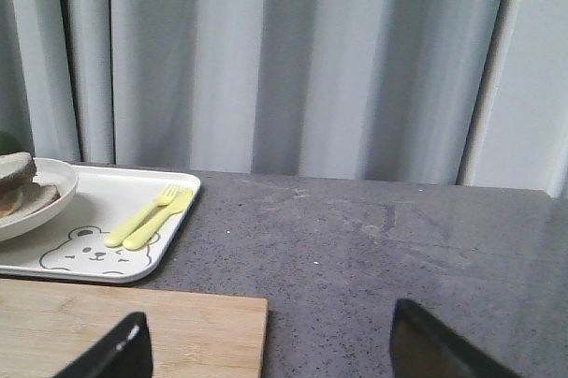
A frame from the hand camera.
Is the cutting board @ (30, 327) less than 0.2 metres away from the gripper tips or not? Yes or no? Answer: no
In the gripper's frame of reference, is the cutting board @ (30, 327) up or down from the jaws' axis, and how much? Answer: 0.147 metres down
